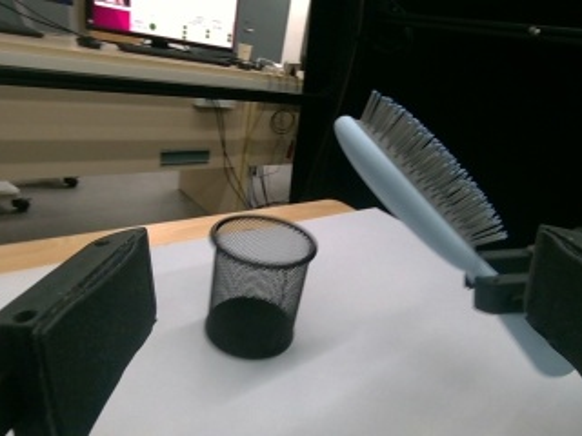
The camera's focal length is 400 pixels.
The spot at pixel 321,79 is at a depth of 1.50 metres.
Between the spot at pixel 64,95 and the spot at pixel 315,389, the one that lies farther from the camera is the spot at pixel 64,95.
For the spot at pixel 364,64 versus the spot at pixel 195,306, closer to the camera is the spot at pixel 195,306.
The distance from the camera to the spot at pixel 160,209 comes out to 2.00 metres.
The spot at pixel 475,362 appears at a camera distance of 0.38 metres.
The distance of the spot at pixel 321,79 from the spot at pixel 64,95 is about 0.88 metres.
